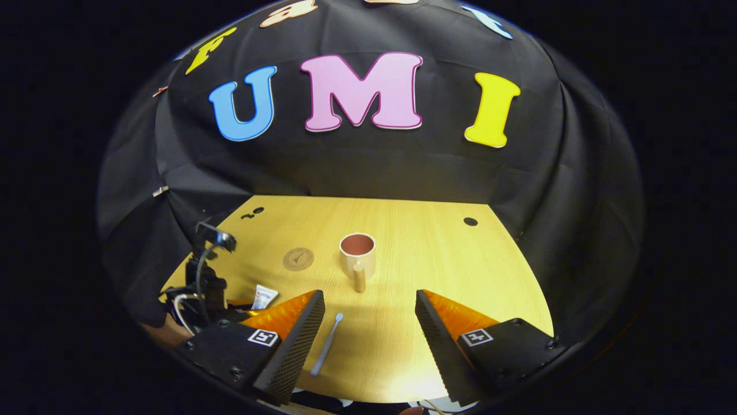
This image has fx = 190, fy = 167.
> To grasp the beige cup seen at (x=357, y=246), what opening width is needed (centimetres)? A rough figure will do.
It measures about 7 cm.
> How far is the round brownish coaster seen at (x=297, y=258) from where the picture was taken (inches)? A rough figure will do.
The depth is 19 in.
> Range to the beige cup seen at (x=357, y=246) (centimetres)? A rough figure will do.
Its depth is about 43 cm.
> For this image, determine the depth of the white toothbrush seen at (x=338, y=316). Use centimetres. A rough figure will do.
Somewhere near 32 cm.
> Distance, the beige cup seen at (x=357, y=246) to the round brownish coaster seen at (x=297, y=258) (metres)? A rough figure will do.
~0.19 m
